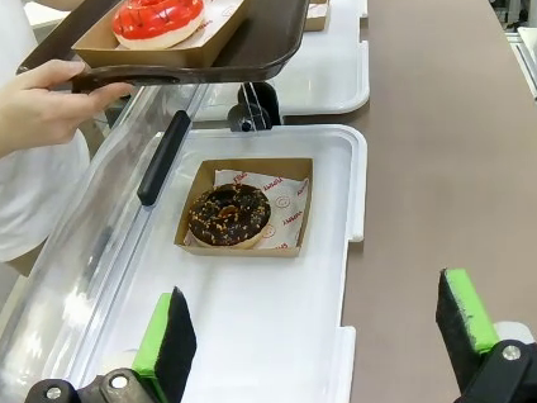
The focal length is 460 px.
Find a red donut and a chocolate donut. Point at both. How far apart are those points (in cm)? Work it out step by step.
Red donut: at (156, 18), depth: about 41.3 cm
Chocolate donut: at (229, 217), depth: about 50.6 cm
Offset in the image plane: about 20.8 cm
Depth offset = 50.6 - 41.3 = 9.3 cm
Straight-line distance = sqrt(offset in the image plane^2 + depth offset^2) = sqrt(20.8^2 + 9.3^2) = 22.8 cm
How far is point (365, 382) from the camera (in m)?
0.376
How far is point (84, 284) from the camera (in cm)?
30.7
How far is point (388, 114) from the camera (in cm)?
63.1
